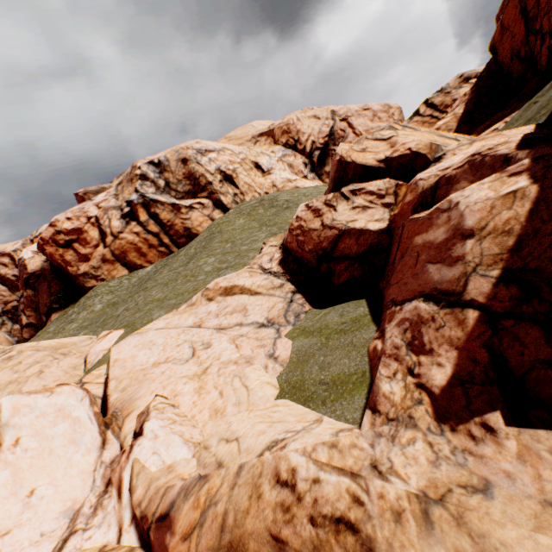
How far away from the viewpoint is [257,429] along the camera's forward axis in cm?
659

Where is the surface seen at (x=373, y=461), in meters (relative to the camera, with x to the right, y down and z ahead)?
(1.62, 3.05, 4.55)

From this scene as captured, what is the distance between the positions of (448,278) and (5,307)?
2815 inches

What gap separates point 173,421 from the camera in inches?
291

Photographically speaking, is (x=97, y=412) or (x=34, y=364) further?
(x=34, y=364)

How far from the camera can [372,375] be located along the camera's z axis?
279 inches

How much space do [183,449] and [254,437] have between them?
71.7 inches

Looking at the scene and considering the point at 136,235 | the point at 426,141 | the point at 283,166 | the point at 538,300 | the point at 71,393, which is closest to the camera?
the point at 538,300

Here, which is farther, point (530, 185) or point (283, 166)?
point (283, 166)

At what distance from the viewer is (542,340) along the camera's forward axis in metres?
4.59

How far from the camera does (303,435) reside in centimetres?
587

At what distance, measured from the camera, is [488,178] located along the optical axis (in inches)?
265

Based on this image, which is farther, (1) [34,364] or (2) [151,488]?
(1) [34,364]

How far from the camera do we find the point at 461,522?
3145 mm

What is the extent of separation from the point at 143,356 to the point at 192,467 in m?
5.59

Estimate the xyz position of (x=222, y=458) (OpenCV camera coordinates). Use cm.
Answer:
(-122, 413, 625)

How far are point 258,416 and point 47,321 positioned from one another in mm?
46501

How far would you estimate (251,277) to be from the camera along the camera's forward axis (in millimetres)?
14539

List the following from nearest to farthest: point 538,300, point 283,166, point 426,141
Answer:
point 538,300, point 426,141, point 283,166

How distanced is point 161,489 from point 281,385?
4.14 m

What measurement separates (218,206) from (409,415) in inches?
1493

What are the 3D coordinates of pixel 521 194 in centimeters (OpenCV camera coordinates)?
(500, -166, 563)

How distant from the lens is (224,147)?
1729 inches
